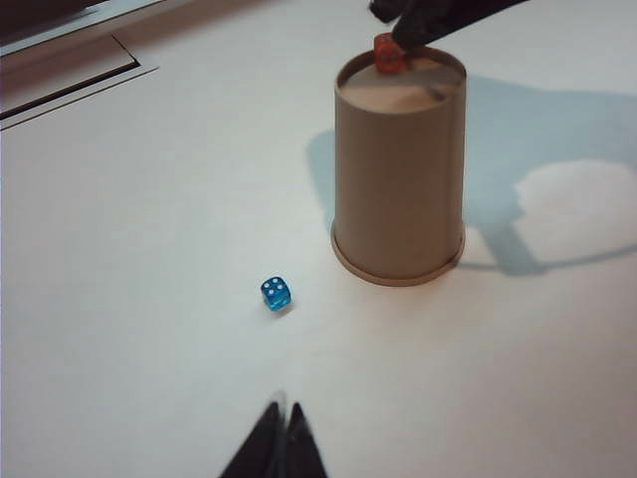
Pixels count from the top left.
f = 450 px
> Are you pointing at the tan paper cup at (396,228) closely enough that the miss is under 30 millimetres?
no
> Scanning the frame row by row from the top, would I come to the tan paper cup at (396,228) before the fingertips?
yes
